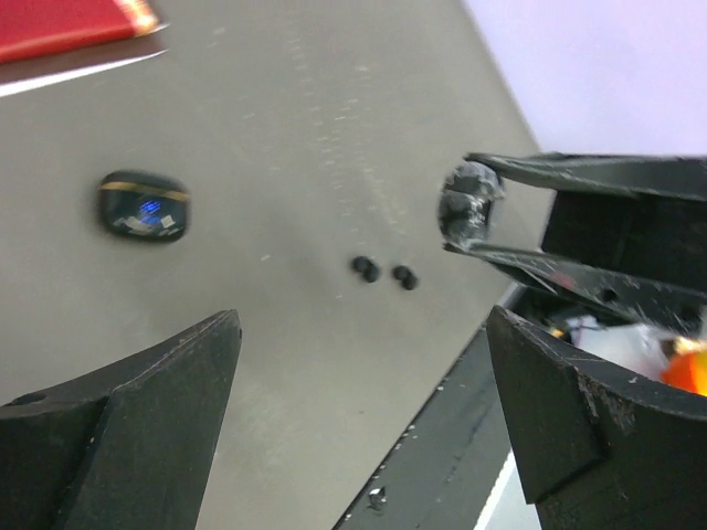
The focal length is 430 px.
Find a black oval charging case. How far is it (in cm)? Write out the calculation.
Location: (140, 204)
Edge pixels: (138, 237), (148, 173)
Size in pixels = sqrt((148 - 138)^2 + (237 - 173)^2) = 65 px
True size ≈ 4.1 cm
Depth = focal length * true size / size in pixels = 430 * 4.1 / 65 = 27.1 cm
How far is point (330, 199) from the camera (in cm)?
39.2
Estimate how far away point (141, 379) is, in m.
0.088
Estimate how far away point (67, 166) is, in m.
0.262
